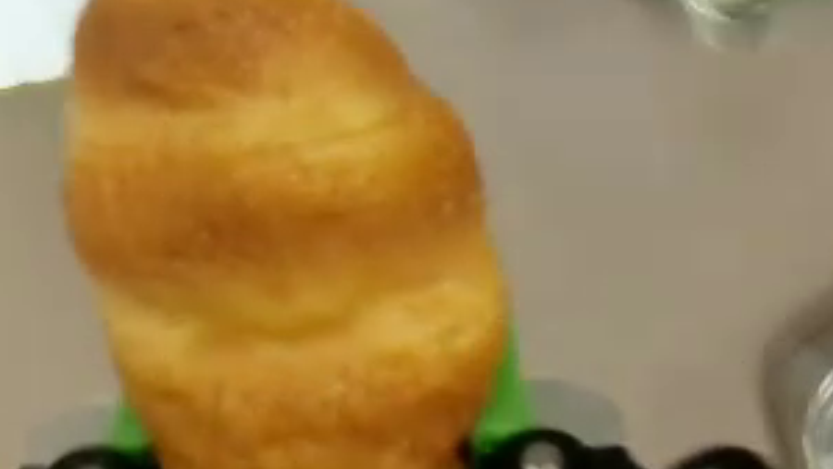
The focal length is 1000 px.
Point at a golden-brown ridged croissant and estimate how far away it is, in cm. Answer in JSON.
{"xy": [276, 331], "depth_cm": 10.0}
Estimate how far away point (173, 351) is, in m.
0.102
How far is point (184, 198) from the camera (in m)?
0.098
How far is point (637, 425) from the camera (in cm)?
42.7
